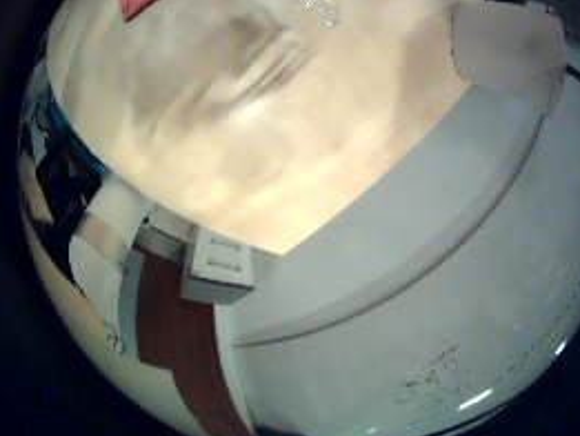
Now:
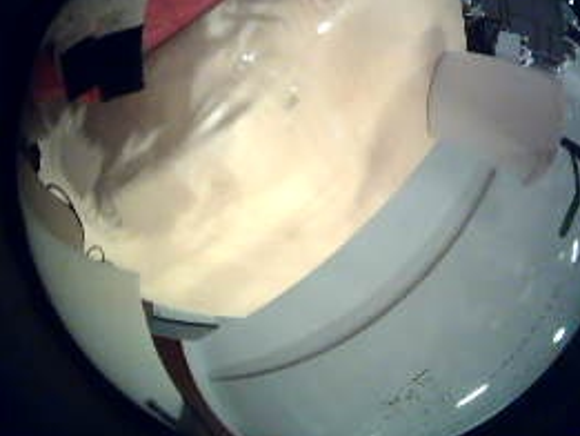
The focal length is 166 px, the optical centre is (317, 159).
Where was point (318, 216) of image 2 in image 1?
[360, 131]
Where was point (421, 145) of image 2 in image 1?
[453, 84]
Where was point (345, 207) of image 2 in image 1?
[384, 129]
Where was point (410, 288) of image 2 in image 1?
[446, 254]
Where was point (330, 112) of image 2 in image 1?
[365, 34]
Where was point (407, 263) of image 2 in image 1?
[445, 228]
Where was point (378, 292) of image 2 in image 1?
[414, 256]
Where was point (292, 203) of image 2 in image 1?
[338, 109]
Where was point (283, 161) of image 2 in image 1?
[331, 67]
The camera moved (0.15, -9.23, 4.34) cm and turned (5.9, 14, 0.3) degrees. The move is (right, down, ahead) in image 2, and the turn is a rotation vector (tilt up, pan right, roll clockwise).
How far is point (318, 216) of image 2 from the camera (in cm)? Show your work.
Same point in image 1: (360, 131)
Lens distortion: small
With the camera's turn undone = (360, 131) rotated by (-5.9, -14, -0.3) degrees = (318, 149)
Shift in y = 149 − 216 = -67 px
Pixels from centre = 149 − 159 = -10 px
Depth = (focal length × move down − pixels from centre × move ahead) ÷ shift = (166 × (-9.23) − (-10) × 4.34) ÷ (-67) = (-1532.18 − (-43.4)) ÷ (-67) = -1488.78 ÷ (-67) = 22.2 cm
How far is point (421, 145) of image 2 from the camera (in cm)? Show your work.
Same point in image 1: (453, 84)
Lens distortion: too large to triangulate
Depth ≈ 28.4 cm
